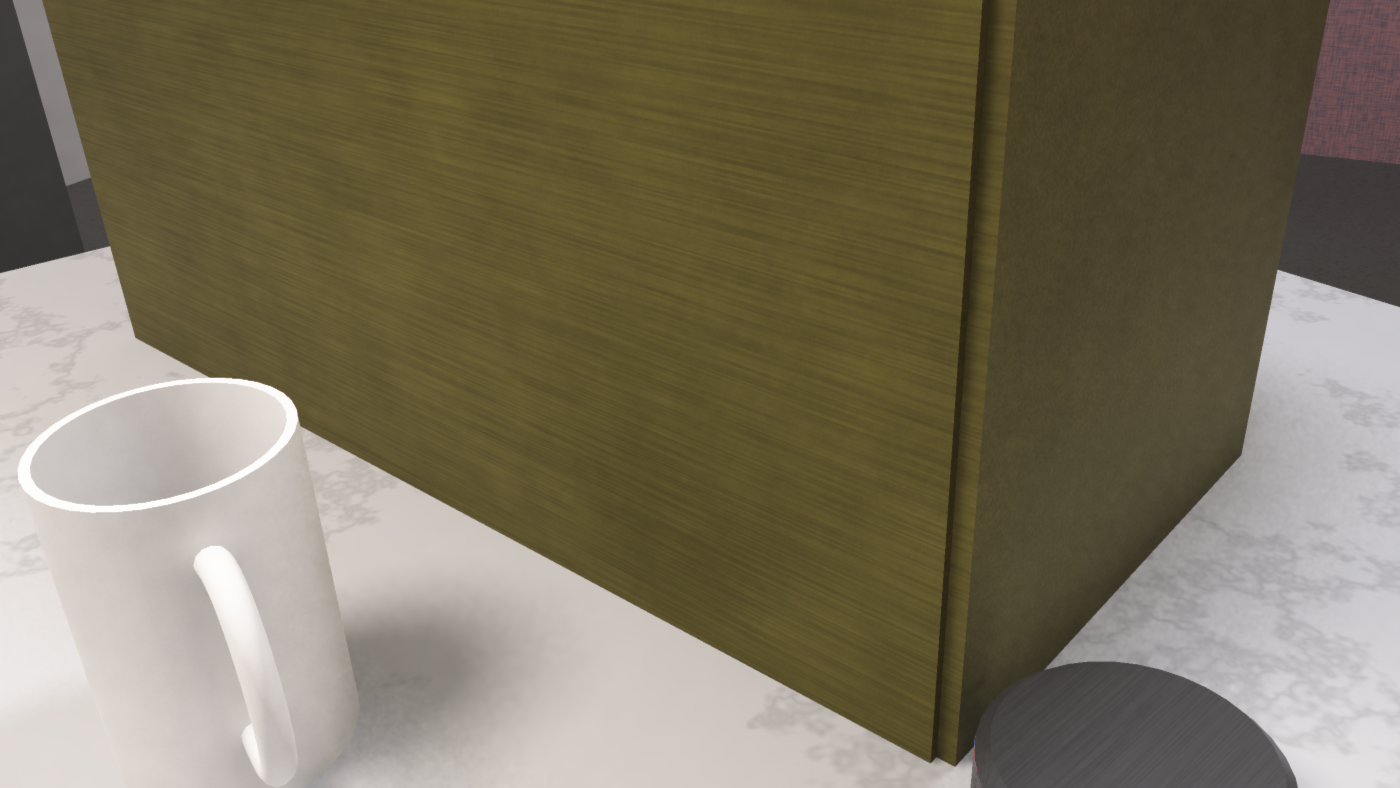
<question>Depth reading at the mug at column 165, row 573?</question>
<answer>0.341 m.</answer>
<question>Depth reading at the point at column 517, row 428?</question>
<answer>0.474 m.</answer>
<question>Depth reading at the point at column 1370, row 147?</question>
<answer>3.035 m.</answer>
<question>Depth reading at the point at column 511, row 370?</question>
<answer>0.462 m.</answer>
<question>Depth reading at the point at column 193, row 254?</question>
<answer>0.602 m.</answer>
<question>Depth reading at the point at column 1053, row 656?</question>
<answer>0.431 m.</answer>
